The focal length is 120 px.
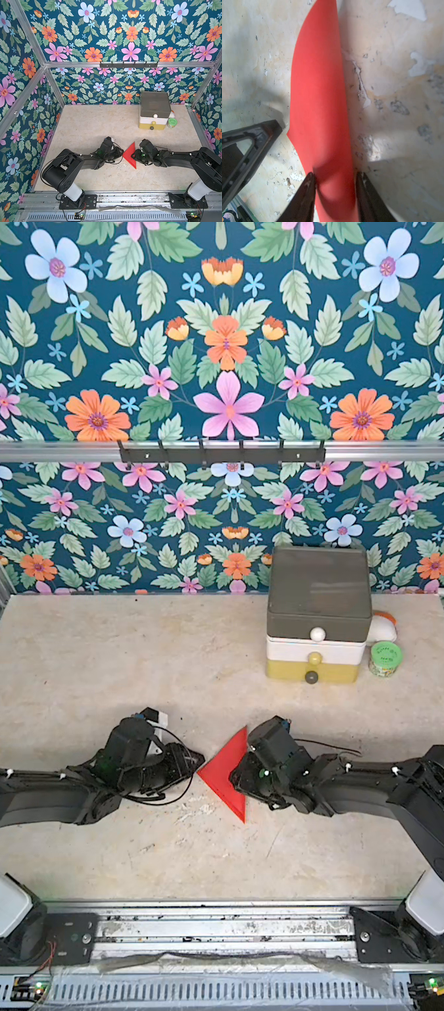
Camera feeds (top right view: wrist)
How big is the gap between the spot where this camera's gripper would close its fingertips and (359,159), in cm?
2.4

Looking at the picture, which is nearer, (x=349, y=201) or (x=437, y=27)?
(x=437, y=27)

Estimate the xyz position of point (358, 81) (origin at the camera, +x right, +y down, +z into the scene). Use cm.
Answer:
(1.8, -2.0, 8.7)

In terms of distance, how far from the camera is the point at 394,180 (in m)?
0.083

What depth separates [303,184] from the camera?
8.3cm

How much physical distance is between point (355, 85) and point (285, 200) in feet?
0.629

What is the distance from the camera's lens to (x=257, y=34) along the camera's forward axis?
15.8 centimetres

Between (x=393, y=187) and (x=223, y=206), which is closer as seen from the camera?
(x=393, y=187)

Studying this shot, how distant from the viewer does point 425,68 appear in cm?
6.5

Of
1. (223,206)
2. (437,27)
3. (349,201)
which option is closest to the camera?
(437,27)

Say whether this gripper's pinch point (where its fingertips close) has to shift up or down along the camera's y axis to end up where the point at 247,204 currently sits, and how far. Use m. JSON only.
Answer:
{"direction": "down", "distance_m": 0.179}

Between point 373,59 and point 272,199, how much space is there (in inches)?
10.18

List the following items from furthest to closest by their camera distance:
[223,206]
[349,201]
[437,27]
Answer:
[223,206] → [349,201] → [437,27]

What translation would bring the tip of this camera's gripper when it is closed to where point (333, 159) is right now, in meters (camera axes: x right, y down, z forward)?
(0.000, -0.021, -0.019)

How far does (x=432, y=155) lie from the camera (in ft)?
0.226

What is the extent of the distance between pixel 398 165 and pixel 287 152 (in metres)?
0.131

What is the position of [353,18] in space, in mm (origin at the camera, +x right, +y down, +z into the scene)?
(14, -58, 82)

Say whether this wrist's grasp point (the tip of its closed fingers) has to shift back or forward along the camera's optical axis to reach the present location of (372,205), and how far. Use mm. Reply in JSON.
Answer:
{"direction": "back", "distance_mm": 32}

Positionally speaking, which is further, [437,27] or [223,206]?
[223,206]

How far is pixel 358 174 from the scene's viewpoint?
0.090m

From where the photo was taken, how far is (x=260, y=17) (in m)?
0.149

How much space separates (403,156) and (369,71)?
5.4cm

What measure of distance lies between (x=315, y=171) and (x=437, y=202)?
2.86 inches

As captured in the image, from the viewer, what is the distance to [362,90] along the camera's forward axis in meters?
0.087

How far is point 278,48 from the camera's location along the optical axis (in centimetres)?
13.7

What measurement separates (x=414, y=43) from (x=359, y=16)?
3.8 cm

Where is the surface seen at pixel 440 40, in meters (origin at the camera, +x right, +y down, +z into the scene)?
(0.052, -0.032, 0.060)
